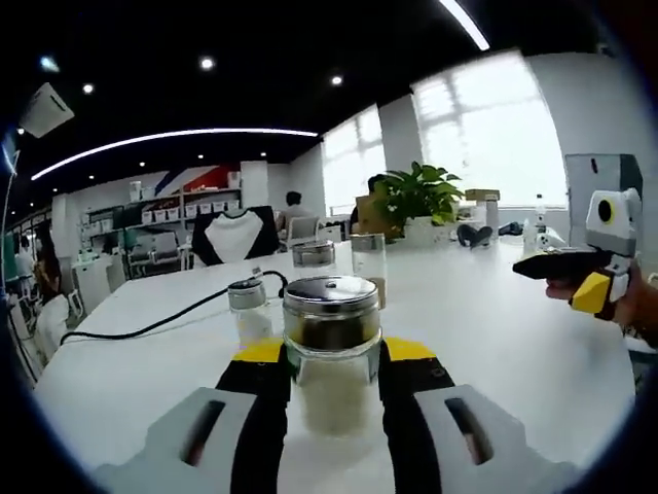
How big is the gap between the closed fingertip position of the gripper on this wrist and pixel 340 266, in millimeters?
564

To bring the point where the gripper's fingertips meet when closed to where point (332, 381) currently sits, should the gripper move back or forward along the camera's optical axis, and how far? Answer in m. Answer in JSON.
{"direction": "back", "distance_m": 0.041}

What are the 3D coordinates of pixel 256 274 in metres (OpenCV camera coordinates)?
(-0.148, 0.053, 0.384)

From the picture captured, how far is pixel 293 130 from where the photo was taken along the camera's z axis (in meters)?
3.489

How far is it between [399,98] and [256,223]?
8.821ft

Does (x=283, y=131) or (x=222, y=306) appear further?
(x=283, y=131)

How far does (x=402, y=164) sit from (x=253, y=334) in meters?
2.886

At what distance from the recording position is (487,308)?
27.3 cm

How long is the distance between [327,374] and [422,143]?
9.317 feet

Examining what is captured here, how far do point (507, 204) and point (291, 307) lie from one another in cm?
238.7

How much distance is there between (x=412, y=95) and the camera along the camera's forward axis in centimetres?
224.1

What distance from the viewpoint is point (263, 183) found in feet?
15.949

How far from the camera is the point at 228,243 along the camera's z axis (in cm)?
99.3

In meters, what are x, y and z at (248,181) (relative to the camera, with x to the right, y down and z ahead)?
(-2.056, -1.510, 4.650)

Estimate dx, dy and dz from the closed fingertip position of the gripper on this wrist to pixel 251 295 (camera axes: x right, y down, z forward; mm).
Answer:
(-89, 3, 93)

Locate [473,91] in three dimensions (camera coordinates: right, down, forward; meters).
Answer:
(1.534, -1.723, 1.573)

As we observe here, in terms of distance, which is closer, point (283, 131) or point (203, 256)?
point (203, 256)

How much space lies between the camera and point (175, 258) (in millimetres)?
3028

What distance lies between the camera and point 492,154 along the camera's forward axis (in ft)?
5.437

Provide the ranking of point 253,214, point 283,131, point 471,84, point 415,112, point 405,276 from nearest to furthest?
point 405,276
point 253,214
point 471,84
point 415,112
point 283,131

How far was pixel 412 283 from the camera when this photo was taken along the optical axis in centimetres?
45.1

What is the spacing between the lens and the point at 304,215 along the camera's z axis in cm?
282.8

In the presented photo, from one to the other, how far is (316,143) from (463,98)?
3259 millimetres

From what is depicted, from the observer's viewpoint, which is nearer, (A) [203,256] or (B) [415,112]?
(A) [203,256]

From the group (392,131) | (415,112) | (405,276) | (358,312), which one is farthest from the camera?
(392,131)

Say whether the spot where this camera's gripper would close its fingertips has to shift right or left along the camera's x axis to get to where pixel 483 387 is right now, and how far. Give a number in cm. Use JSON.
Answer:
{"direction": "right", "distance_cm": 13.6}

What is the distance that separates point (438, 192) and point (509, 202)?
1623 millimetres
